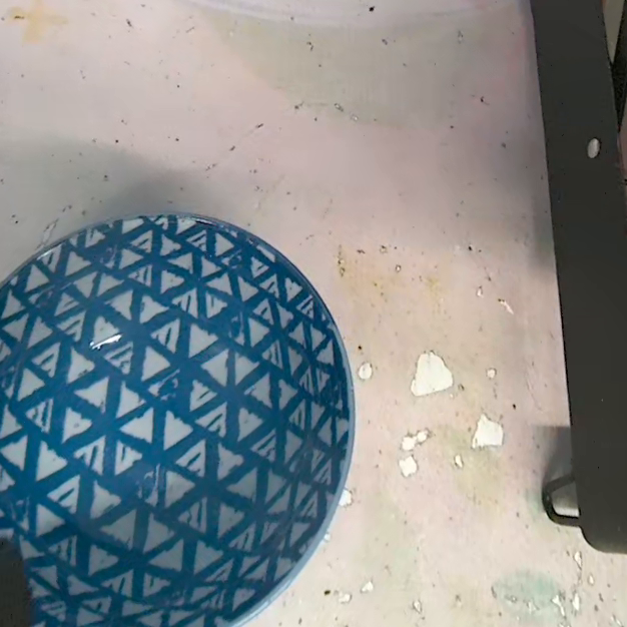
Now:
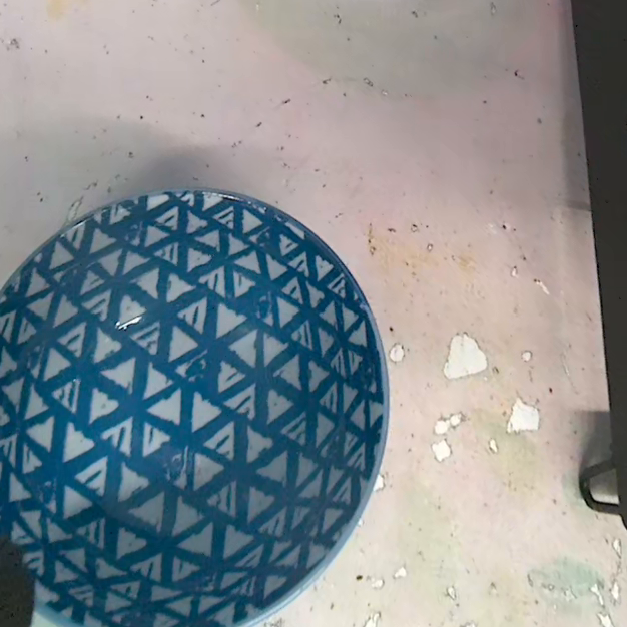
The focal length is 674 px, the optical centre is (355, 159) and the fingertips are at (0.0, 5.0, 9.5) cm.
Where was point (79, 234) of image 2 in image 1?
[55, 257]
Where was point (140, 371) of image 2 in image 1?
[113, 390]
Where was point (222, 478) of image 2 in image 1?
[193, 495]
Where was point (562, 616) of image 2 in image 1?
out of view
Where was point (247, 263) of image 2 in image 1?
[219, 285]
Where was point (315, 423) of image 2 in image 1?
[285, 440]
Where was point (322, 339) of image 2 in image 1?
[291, 358]
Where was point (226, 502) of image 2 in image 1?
[197, 518]
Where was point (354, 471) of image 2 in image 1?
[321, 486]
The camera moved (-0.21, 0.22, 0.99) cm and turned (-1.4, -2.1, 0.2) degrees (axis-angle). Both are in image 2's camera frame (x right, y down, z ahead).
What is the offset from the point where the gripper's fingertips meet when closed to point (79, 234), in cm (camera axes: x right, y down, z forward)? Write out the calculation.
Match in image 1: (55, 257)
Lens distortion: small
Without the rotation = (55, 257) rotated by (1.4, 2.1, -0.2) degrees = (85, 240)
Parallax in x = 85 - 79 = 6 px, too small to triangulate
Estimated depth: about 20.6 cm
Right of the camera: about -8.4 cm
Down from the camera: about 2.1 cm
From the fingertips = (right, down, depth) - fingertips = (-8.4, 2.1, 20.6) - (0.0, 5.0, 9.5) = (-8.4, -2.9, 11.1) cm
Would closing now pinch that exact spot? no
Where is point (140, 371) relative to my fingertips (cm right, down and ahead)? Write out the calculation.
Match in image 1: (113, 390)
Lens distortion: small
Without the rotation = (113, 390) rotated by (1.4, 2.1, -0.2) degrees = (143, 370)
Parallax in x = 143 - 140 = 3 px, too small to triangulate
Estimated depth: about 23.3 cm
Right of the camera: about -7.4 cm
Down from the camera: about 6.8 cm
From the fingertips = (right, down, depth) - fingertips = (-7.4, 6.8, 23.3) - (0.0, 5.0, 9.5) = (-7.4, 1.8, 13.8) cm
Would closing now pinch that exact spot? no
